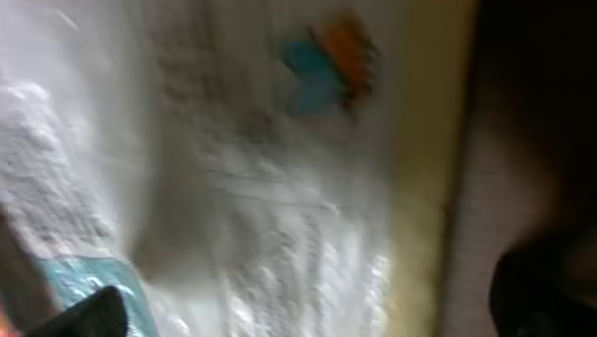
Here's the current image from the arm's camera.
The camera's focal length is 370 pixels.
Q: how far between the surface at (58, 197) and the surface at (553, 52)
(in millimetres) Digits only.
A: 126
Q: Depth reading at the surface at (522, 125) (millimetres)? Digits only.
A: 75
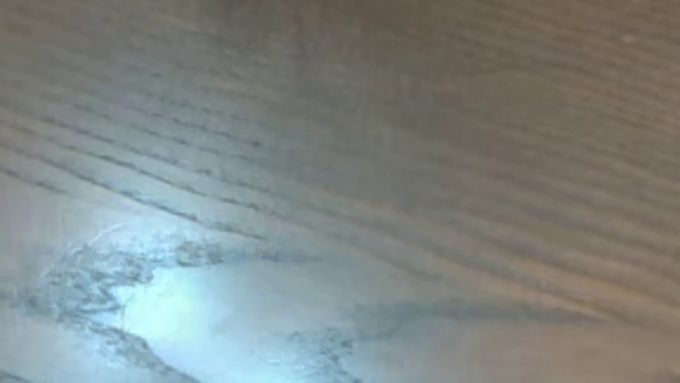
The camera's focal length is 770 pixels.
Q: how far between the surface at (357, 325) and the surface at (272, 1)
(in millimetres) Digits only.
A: 116
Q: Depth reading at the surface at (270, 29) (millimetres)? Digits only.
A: 248
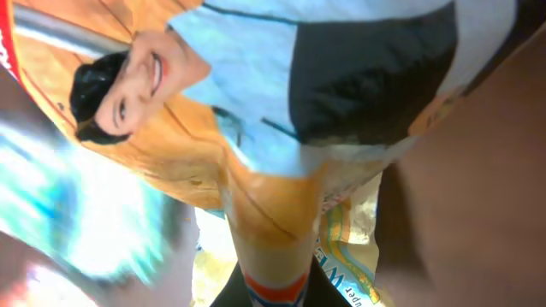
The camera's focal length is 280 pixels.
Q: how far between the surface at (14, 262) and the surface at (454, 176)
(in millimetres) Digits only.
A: 291
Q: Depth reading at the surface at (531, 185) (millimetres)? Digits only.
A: 142
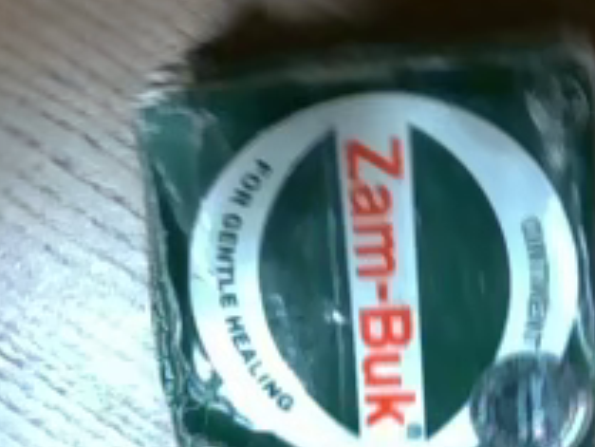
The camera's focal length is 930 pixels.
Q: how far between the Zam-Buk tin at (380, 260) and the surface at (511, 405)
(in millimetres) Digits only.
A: 28
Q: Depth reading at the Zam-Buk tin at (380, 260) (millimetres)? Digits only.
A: 124
